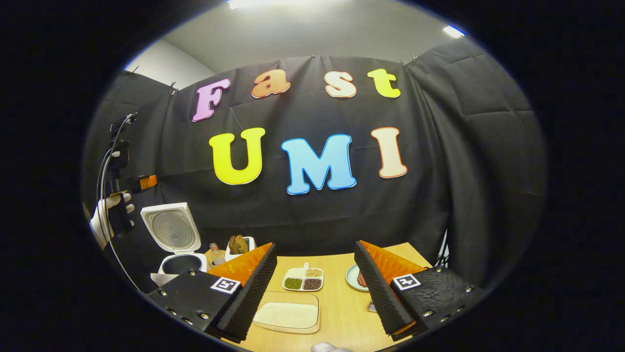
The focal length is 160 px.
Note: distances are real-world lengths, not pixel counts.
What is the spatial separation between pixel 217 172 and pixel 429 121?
133.7 centimetres

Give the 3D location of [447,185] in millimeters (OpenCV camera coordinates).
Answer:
(771, 40, 677)

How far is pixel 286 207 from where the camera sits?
2.558ft

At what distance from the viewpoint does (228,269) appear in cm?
8.1

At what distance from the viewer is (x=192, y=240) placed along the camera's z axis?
448 mm

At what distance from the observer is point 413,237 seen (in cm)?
77.3

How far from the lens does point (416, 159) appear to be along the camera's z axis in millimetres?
806

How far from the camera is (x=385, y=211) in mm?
799

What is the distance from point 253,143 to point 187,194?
56.3cm

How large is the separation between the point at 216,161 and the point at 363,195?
0.820m

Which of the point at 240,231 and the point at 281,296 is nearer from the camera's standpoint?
the point at 281,296

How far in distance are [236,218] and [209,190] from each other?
0.790ft

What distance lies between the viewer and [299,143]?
2.520 feet

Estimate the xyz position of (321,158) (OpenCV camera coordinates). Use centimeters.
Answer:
(3.6, -11.7, 78.0)

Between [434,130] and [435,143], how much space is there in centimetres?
9.7

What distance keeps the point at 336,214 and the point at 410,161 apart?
1.830 feet

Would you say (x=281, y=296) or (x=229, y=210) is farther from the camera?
(x=229, y=210)

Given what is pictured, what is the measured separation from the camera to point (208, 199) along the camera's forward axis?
2.491ft

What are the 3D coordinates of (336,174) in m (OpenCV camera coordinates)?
(0.114, -0.027, 0.788)

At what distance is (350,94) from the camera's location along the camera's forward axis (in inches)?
31.44
